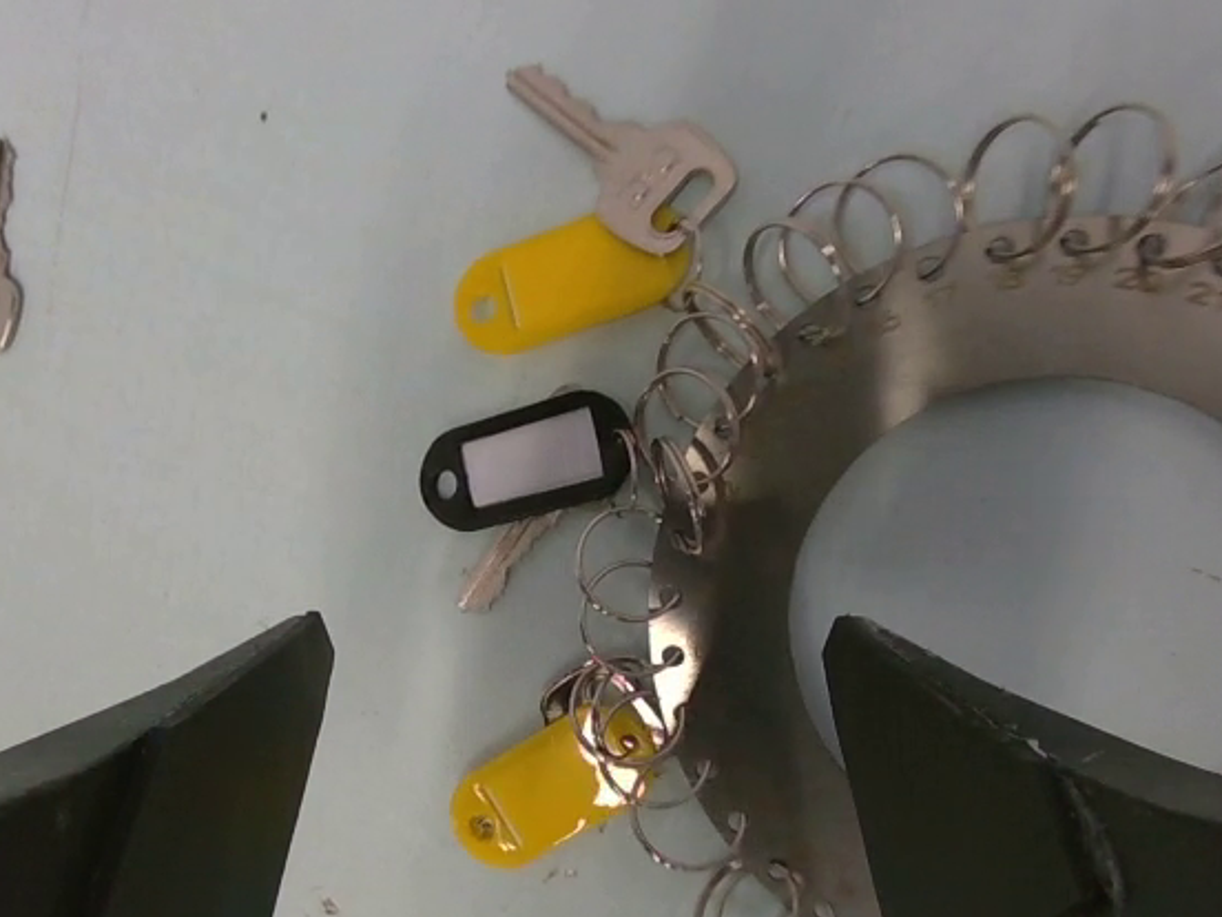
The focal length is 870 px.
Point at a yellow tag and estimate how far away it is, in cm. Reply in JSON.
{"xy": [570, 277], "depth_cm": 17.4}
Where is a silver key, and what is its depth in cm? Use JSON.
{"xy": [645, 165], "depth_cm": 17.0}
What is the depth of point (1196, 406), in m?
0.144
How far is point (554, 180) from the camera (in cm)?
17.6
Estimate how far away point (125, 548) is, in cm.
21.4
